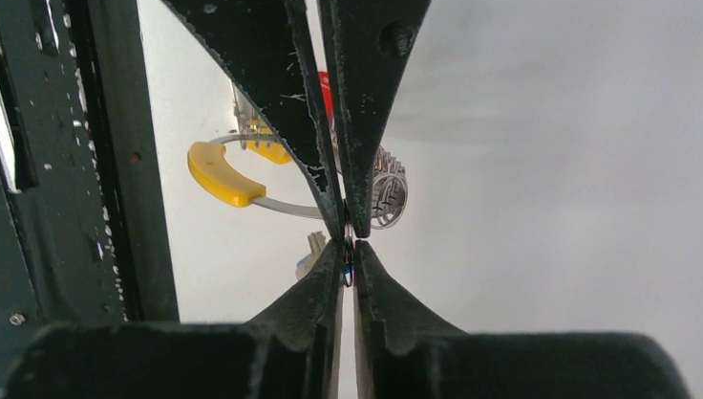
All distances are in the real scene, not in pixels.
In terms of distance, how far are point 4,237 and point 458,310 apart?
15.27 inches

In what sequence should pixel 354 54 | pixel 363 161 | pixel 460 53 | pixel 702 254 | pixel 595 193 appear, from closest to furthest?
pixel 354 54 < pixel 363 161 < pixel 460 53 < pixel 595 193 < pixel 702 254

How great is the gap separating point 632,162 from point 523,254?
0.443 ft

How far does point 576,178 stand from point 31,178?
1.471 feet

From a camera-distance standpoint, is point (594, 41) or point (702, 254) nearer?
point (594, 41)

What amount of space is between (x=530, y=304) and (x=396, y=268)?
165 mm

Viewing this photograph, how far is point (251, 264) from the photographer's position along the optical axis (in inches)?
13.74

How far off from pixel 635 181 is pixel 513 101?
0.17 metres

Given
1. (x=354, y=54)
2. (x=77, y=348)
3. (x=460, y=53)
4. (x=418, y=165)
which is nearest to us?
(x=77, y=348)

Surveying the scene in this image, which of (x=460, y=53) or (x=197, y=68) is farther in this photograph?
(x=460, y=53)

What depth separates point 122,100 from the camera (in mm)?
287

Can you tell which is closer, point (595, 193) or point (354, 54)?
point (354, 54)

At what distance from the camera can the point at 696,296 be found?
1.591ft

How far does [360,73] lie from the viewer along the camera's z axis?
0.282 ft

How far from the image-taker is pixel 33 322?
1.053 ft

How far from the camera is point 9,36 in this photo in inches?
9.96

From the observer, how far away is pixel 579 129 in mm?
366

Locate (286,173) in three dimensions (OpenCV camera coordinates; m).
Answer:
(-0.052, -0.020, 0.325)

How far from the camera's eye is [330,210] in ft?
0.42

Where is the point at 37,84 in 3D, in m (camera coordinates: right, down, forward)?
(-0.204, -0.075, 0.265)

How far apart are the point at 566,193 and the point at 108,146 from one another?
1.295ft

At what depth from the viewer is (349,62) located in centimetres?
8.3

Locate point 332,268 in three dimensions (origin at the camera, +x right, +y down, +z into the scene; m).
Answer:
(-0.005, 0.018, 0.110)
